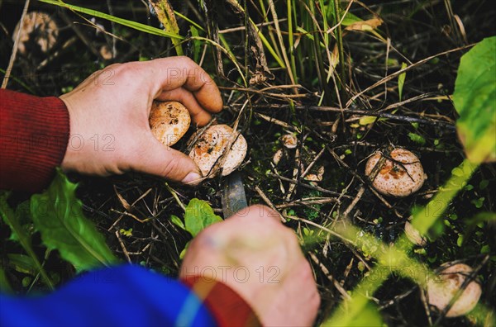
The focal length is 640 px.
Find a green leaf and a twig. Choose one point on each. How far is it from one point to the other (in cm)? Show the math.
Green leaf: pixel (69, 226), depth ≈ 52.3 cm
Twig: pixel (404, 70), depth ≈ 57.4 cm
Offset across the image ≈ 31.9 cm
Depth offset = 57.4 - 52.3 = 5.1 cm
Distance = sqrt(offset across the image^2 + depth offset^2) = sqrt(31.9^2 + 5.1^2) = 32.3 cm
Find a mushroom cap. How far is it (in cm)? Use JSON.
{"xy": [397, 173], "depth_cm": 55.6}
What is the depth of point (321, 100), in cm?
59.7
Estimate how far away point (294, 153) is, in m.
0.610
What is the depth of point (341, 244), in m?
0.570
